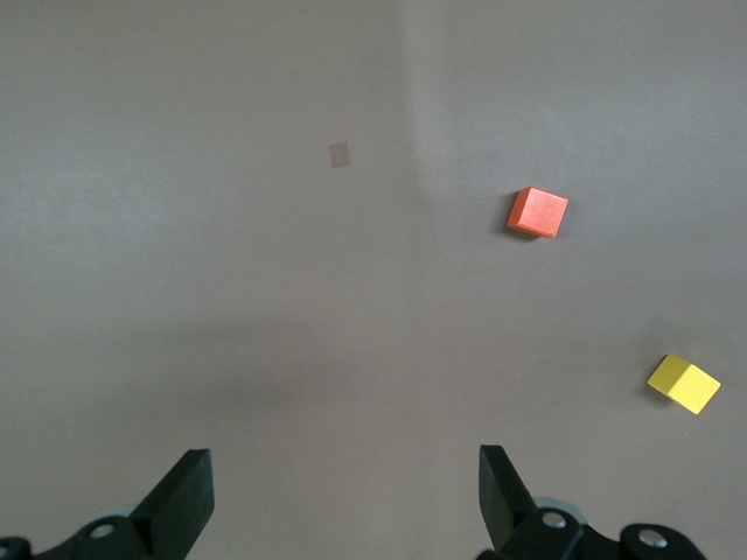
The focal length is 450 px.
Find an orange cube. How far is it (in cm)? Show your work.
Pixel: (537, 212)
Edges: (511, 205), (560, 221)
Apparent size = √((560 - 511)² + (221 - 205)²) = 52 px
Actual size ≈ 6.2 cm
Depth = focal length × actual size / apparent size = 450 × 6.2 / 52 = 53.7 cm
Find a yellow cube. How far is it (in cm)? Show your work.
Pixel: (684, 384)
Edges: (673, 400), (694, 365)
Apparent size = √((694 - 673)² + (400 - 365)²) = 41 px
Actual size ≈ 5.1 cm
Depth = focal length × actual size / apparent size = 450 × 5.1 / 41 = 56.0 cm
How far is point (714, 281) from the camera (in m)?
0.59
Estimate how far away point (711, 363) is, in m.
0.61
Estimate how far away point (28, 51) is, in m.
0.56
